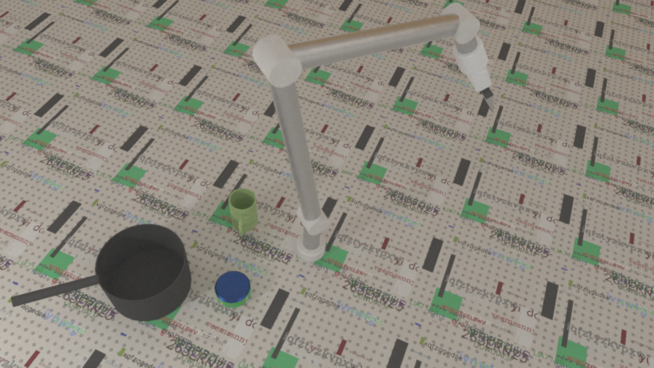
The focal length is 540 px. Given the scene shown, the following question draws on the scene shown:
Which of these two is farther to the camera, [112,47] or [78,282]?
[112,47]

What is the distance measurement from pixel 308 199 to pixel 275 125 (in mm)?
549

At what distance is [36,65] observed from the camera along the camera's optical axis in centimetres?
175.5

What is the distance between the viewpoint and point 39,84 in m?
1.704

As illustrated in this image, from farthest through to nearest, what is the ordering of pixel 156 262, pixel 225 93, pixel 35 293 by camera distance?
pixel 225 93, pixel 156 262, pixel 35 293

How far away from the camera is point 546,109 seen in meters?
1.777

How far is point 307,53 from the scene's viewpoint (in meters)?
0.855

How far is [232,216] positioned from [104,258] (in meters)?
0.317

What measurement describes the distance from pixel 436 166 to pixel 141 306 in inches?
35.50

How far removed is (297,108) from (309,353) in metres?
0.605

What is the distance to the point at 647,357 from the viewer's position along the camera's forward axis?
1.281 m

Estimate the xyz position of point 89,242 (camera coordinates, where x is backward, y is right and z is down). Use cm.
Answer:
(-137.5, -60.7, 15.0)

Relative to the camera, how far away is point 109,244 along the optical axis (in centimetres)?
126.0

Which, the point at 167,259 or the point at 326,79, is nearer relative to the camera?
the point at 167,259

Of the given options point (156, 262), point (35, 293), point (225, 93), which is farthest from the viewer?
point (225, 93)

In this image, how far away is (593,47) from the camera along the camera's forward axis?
199.2 cm

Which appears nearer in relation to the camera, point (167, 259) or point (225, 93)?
point (167, 259)

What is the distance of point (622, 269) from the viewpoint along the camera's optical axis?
1423mm

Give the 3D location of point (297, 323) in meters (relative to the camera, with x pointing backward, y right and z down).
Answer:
(-1.278, -0.070, 0.332)

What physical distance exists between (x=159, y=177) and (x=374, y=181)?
61.0cm

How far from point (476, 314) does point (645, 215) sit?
24.71 inches

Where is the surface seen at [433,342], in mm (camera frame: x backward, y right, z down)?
(-1271, 253, 373)

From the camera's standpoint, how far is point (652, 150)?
1.692 m
